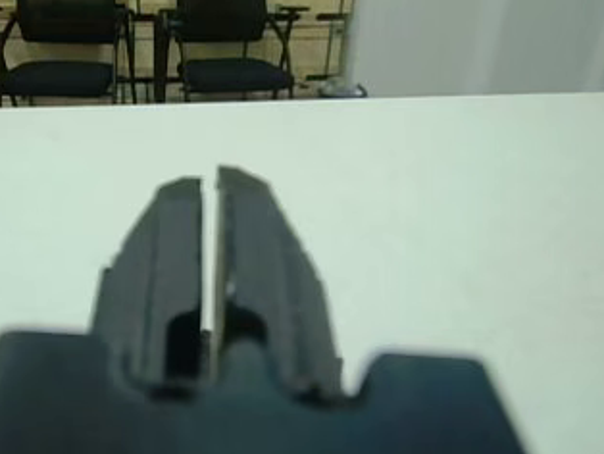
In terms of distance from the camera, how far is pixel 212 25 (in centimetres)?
231.4

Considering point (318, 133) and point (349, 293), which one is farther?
point (318, 133)

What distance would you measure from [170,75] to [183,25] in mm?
250

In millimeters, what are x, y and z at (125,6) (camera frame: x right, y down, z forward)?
(-732, -925, 2308)

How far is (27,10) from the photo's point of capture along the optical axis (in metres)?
2.176

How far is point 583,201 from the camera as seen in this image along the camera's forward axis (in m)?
0.445

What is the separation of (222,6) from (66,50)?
2.305ft

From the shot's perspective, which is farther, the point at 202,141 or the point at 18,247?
the point at 202,141

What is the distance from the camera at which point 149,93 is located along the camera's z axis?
2470mm

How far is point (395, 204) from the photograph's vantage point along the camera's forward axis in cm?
41.5

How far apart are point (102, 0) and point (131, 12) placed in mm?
147

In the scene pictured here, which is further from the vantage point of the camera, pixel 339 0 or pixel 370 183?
pixel 339 0

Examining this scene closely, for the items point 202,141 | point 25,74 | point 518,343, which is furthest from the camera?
point 25,74

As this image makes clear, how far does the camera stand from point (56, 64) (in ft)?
7.475

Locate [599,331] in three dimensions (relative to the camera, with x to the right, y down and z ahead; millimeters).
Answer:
(145, 52, 306)

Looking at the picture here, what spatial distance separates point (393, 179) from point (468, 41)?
244.6 centimetres

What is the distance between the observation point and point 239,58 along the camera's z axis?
2.445 metres

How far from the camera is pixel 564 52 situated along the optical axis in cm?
274.6

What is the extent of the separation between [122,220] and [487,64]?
265.6 cm

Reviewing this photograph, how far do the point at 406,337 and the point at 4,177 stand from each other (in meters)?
0.309

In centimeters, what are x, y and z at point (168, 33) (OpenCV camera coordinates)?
(-54.8, -79.9, 229.6)

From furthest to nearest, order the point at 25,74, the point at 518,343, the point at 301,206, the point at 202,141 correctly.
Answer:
the point at 25,74 → the point at 202,141 → the point at 301,206 → the point at 518,343

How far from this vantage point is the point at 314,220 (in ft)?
1.253
